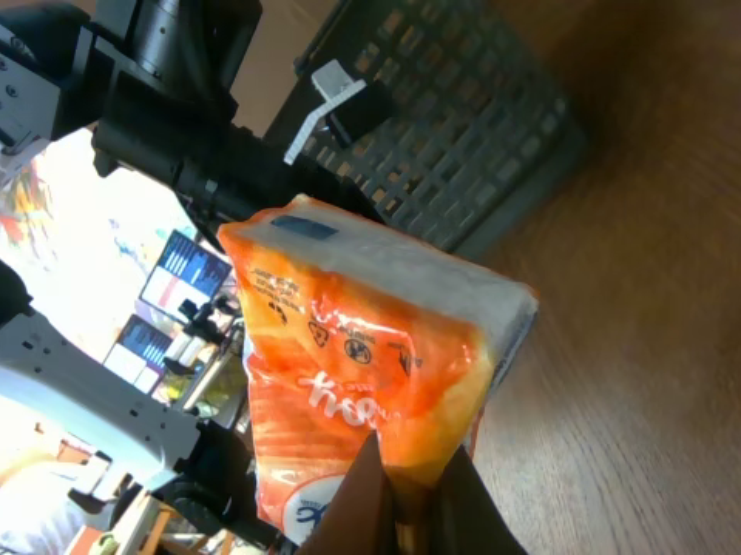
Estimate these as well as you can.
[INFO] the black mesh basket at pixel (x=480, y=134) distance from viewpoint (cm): 52.0
